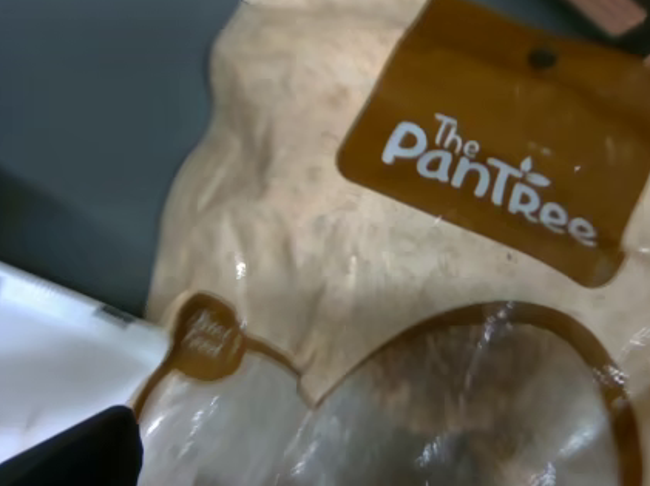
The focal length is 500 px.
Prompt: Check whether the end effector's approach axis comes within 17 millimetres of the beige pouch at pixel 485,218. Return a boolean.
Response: false

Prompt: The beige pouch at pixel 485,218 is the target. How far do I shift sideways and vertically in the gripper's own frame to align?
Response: 0.023 metres right; 0.025 metres up

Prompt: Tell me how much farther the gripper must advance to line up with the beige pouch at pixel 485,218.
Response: 0.050 metres

